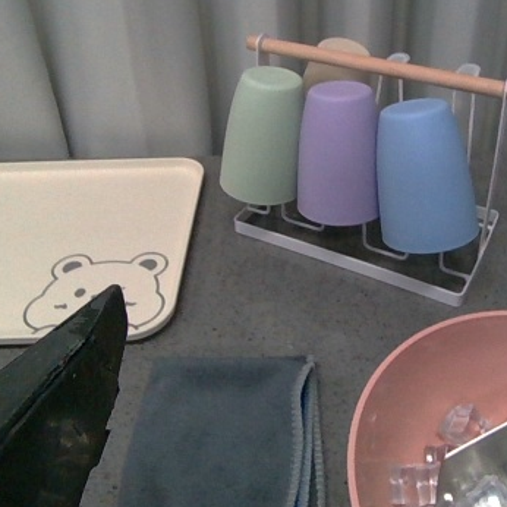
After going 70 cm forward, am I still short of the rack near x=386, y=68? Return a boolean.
false
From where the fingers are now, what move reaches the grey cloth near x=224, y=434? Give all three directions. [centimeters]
6 cm left / 27 cm down / 16 cm forward
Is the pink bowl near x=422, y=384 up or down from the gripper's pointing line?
down
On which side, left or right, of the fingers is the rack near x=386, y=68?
right
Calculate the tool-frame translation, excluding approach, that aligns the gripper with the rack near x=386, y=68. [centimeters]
6 cm right / 10 cm down
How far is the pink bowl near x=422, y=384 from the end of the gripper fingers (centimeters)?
26 cm
